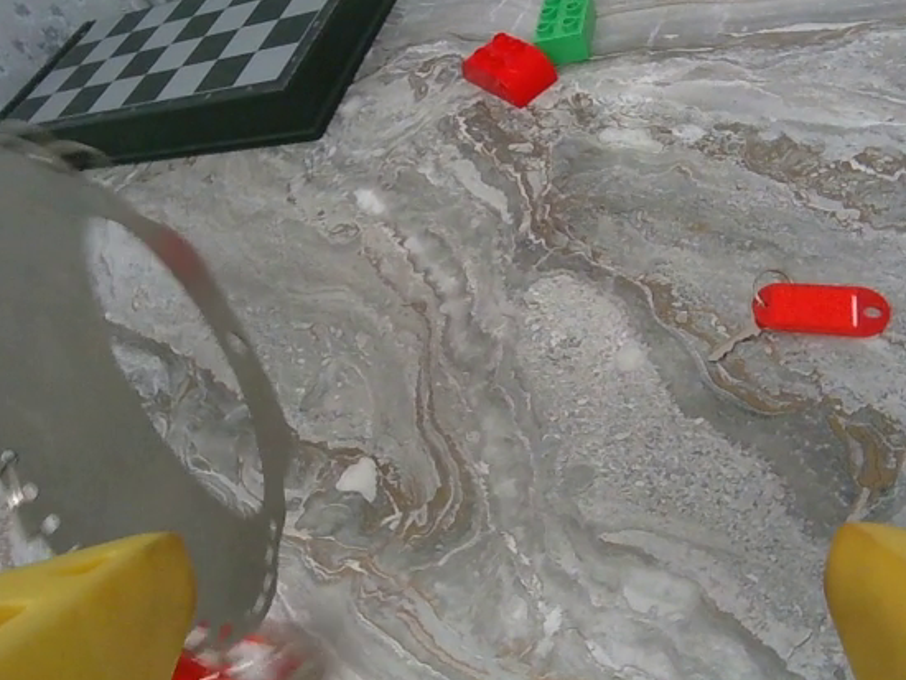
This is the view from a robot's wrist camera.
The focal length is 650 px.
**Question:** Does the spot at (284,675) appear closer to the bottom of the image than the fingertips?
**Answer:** Yes.

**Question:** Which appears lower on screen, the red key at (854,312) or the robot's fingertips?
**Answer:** The robot's fingertips are lower in the image.

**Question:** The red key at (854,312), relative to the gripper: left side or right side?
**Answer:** Right for the red key at (854,312).

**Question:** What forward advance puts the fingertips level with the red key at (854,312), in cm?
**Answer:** Around 15.1 cm to go.

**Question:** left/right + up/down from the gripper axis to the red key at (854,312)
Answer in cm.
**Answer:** It's 13.3 cm right and 3.0 cm down in the gripper's frame.

